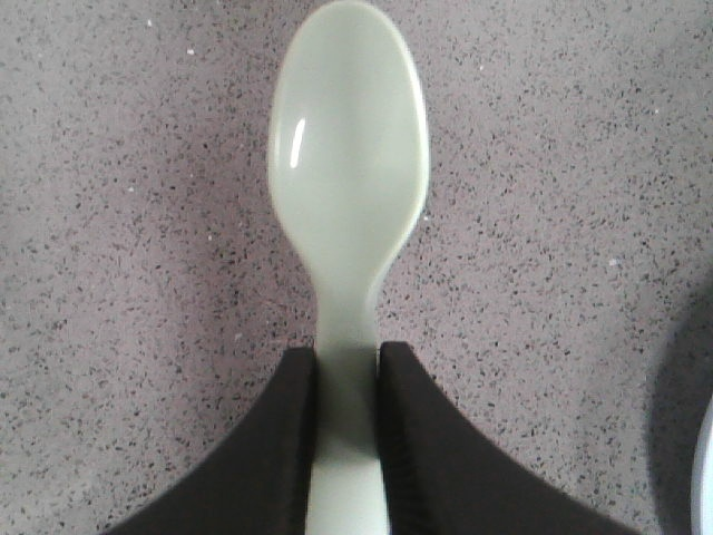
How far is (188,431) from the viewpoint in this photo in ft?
0.81

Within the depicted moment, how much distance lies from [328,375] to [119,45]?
23.1 cm

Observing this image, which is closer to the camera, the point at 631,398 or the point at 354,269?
the point at 354,269

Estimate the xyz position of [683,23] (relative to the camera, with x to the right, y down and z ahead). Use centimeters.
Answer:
(18.0, -11.6, 29.2)

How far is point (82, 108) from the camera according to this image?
10.52 inches

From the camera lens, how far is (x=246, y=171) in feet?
0.87

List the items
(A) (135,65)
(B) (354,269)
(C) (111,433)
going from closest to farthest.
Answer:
(B) (354,269) → (C) (111,433) → (A) (135,65)

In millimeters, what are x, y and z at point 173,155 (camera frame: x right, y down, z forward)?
(-82, -43, 265)

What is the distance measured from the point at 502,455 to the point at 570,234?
0.701 ft

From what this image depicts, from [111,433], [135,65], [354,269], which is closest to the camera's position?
[354,269]

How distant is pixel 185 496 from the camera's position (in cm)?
6.6

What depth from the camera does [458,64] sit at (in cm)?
28.1

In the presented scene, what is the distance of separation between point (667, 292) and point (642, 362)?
37mm

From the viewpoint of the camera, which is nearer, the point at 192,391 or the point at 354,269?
the point at 354,269

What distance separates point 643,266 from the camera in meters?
0.27

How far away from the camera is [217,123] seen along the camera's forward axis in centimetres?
26.9

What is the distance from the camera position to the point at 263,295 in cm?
25.8

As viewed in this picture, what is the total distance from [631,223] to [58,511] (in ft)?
0.96

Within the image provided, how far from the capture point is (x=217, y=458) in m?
0.08

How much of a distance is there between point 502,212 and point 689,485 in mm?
148

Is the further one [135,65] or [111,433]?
[135,65]

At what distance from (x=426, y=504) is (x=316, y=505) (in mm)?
49

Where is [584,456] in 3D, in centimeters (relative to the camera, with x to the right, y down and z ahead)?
(10.8, 9.5, 25.0)
